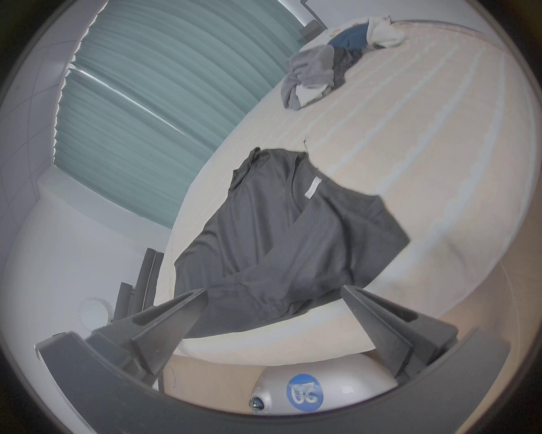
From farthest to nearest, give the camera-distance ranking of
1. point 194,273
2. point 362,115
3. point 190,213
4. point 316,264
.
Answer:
1. point 190,213
2. point 194,273
3. point 362,115
4. point 316,264

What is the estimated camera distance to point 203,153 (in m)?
1.59

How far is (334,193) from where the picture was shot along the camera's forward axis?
18.3 cm

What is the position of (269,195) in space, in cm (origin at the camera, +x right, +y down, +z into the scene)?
(-0.2, -4.2, 28.8)

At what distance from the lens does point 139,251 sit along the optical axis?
1731 mm

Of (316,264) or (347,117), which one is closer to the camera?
(316,264)

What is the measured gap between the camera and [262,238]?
9.54 inches

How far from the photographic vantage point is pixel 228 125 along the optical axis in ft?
4.65

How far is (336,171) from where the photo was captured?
200 mm

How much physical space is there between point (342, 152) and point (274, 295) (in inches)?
9.02

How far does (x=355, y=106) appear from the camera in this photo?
22.3 cm

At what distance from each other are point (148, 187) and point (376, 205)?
2475 mm

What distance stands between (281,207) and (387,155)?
177 mm

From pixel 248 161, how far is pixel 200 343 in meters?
0.49

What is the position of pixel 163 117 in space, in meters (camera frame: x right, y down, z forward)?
(-1.158, -1.079, 1.174)

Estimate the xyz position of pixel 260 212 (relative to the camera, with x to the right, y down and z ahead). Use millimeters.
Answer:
(-18, -8, 278)

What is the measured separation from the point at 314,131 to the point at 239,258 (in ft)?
0.99

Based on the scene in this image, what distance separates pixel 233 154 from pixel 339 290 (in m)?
0.70

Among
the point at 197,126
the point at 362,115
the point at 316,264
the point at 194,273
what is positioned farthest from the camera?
the point at 197,126

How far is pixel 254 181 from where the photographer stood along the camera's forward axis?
0.36m

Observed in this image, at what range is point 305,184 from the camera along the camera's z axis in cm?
22.8

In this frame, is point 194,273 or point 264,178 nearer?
point 264,178

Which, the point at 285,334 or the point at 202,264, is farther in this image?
the point at 202,264
